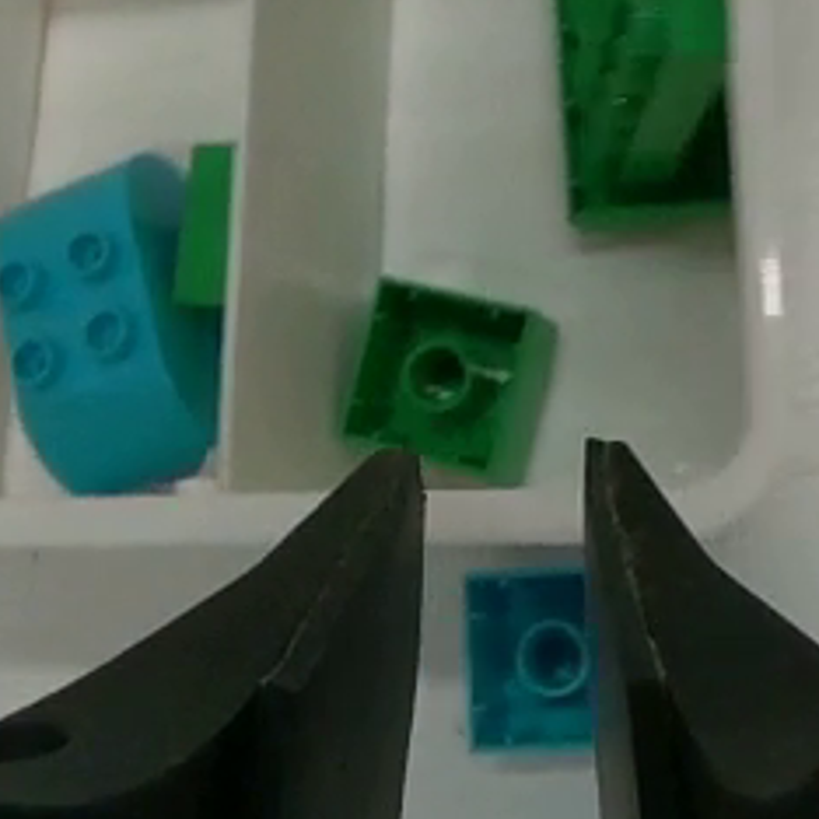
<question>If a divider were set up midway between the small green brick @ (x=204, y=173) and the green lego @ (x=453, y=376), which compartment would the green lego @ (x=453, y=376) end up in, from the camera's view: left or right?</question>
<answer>right</answer>
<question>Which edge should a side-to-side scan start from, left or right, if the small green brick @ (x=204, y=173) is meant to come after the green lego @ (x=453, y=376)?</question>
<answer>right</answer>
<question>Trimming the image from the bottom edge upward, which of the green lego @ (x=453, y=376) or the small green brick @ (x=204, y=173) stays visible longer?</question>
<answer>the small green brick</answer>
